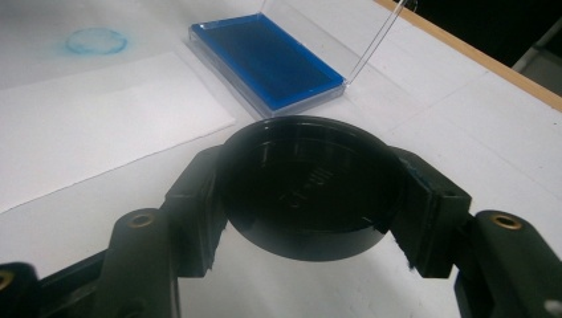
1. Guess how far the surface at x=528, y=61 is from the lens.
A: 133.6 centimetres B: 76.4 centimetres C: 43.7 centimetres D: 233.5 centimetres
A
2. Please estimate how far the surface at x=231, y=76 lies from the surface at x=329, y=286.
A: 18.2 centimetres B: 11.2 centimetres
A
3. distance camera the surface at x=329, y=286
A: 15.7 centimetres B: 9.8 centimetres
A
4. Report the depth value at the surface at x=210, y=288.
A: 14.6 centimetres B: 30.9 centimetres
A
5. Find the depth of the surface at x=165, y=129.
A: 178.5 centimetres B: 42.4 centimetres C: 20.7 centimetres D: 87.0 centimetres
C
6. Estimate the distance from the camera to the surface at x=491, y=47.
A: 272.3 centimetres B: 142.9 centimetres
B
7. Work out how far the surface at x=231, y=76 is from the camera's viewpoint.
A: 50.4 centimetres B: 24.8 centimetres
B
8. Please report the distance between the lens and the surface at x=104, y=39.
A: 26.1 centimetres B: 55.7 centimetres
A
